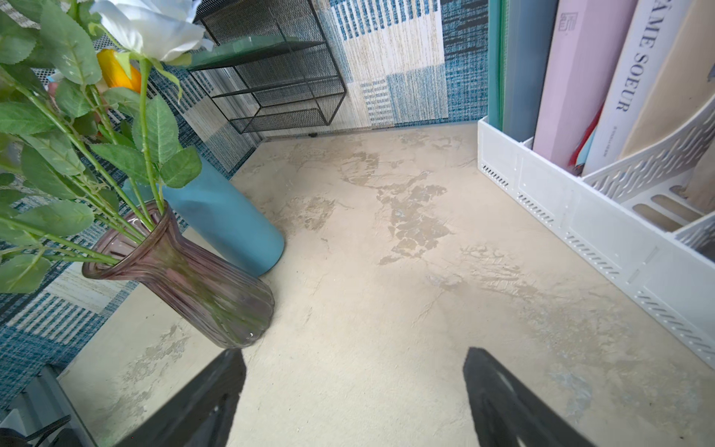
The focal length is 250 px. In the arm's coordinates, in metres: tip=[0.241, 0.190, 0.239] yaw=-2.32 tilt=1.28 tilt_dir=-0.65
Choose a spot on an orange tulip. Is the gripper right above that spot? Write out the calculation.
Orange tulip: at (115, 76)
Going straight down, the gripper lands: below the image
Gap right in the image ≈ -0.233 m
Gap up in the image ≈ 0.257 m
Image right, in the arm's axes = (cos(yaw), sin(yaw)) = (cos(-2.32), sin(-2.32)) = (-0.681, -0.732)
Image up, in the arm's axes = (-sin(yaw), cos(yaw)) = (0.732, -0.681)
Move = gap right * image right + gap up * image up = -0.233 * (-0.681, -0.732) + 0.257 * (0.732, -0.681) = (0.347, -0.004) m
Target = tip + move = (0.241, 0.190) + (0.347, -0.004) = (0.588, 0.186) m
Length of the move = sqrt(0.347^2 + (-0.004)^2) = 0.347 m
Lined up (within 0.02 m)? 0.347 >= 0.02, so no
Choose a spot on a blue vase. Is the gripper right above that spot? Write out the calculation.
Blue vase: at (219, 213)
Going straight down, the gripper lands: below the image
Gap right in the image ≈ -0.242 m
Gap up in the image ≈ 0.246 m
Image right, in the arm's axes = (cos(yaw), sin(yaw)) = (cos(-2.32), sin(-2.32)) = (-0.681, -0.732)
Image up, in the arm's axes = (-sin(yaw), cos(yaw)) = (0.732, -0.681)
Move = gap right * image right + gap up * image up = -0.242 * (-0.681, -0.732) + 0.246 * (0.732, -0.681) = (0.345, 0.010) m
Target = tip + move = (0.241, 0.190) + (0.345, 0.010) = (0.586, 0.200) m
Length of the move = sqrt(0.345^2 + 0.010^2) = 0.345 m
Lined up (within 0.02 m)? 0.345 >= 0.02, so no
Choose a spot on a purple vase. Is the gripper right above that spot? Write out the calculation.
Purple vase: at (222, 300)
Going straight down, the gripper lands: below the image
Gap right in the image ≈ -0.235 m
Gap up in the image ≈ 0.140 m
Image right, in the arm's axes = (cos(yaw), sin(yaw)) = (cos(-2.32), sin(-2.32)) = (-0.681, -0.732)
Image up, in the arm's axes = (-sin(yaw), cos(yaw)) = (0.732, -0.681)
Move = gap right * image right + gap up * image up = -0.235 * (-0.681, -0.732) + 0.140 * (0.732, -0.681) = (0.263, 0.077) m
Target = tip + move = (0.241, 0.190) + (0.263, 0.077) = (0.504, 0.267) m
Length of the move = sqrt(0.263^2 + 0.077^2) = 0.274 m
Lined up (within 0.02 m)? 0.274 >= 0.02, so no
